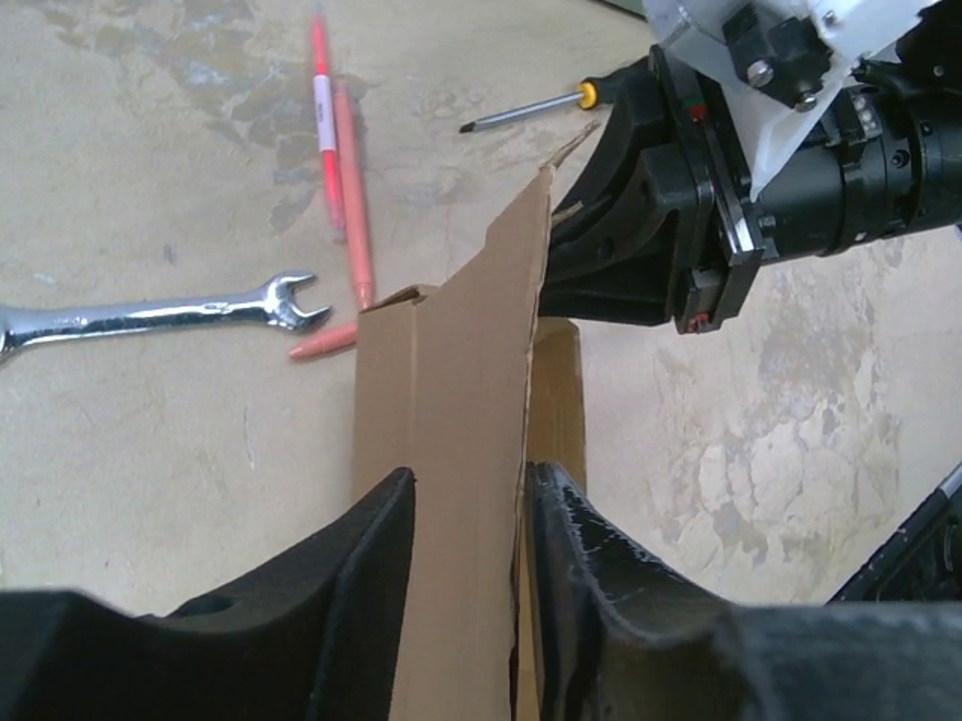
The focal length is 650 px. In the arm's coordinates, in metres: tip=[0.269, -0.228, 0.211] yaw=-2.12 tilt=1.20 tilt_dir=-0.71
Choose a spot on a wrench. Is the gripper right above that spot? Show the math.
Wrench: pixel (5, 329)
Where the gripper would land: (343, 532)
Gap right in the image ≈ -0.155 m
Gap up in the image ≈ 0.081 m
Image right, in the arm's axes = (cos(yaw), sin(yaw)) = (cos(-2.12), sin(-2.12)) = (-0.522, -0.853)
Image up, in the arm's axes = (-sin(yaw), cos(yaw)) = (0.853, -0.522)
Move = gap right × image right + gap up × image up = -0.155 × (-0.522, -0.853) + 0.081 × (0.853, -0.522) = (0.150, 0.090) m
Target = tip + move = (0.269, -0.228) + (0.150, 0.090) = (0.419, -0.138) m
Length of the move = √(0.150² + 0.090²) = 0.175 m
Lined up (within 0.02 m)? 0.175 ≥ 0.02, so no
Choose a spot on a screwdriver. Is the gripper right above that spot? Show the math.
Screwdriver: pixel (598, 89)
Where the gripper would land: (343, 532)
Gap right in the image ≈ 0.144 m
Gap up in the image ≈ 0.298 m
Image right, in the arm's axes = (cos(yaw), sin(yaw)) = (cos(-2.12), sin(-2.12)) = (-0.522, -0.853)
Image up, in the arm's axes = (-sin(yaw), cos(yaw)) = (0.853, -0.522)
Move = gap right × image right + gap up × image up = 0.144 × (-0.522, -0.853) + 0.298 × (0.853, -0.522) = (0.179, -0.278) m
Target = tip + move = (0.269, -0.228) + (0.179, -0.278) = (0.448, -0.506) m
Length of the move = √(0.179² + (-0.278)²) = 0.331 m
Lined up (within 0.02 m)? 0.331 ≥ 0.02, so no
